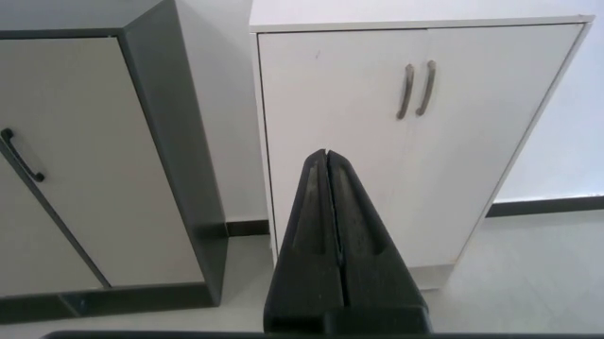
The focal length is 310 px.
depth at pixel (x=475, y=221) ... 25.9 inches
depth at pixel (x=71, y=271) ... 25.4 inches
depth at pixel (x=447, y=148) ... 20.6 inches
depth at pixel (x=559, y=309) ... 31.4 inches
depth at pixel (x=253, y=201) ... 35.6 inches
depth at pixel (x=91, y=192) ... 20.5 inches
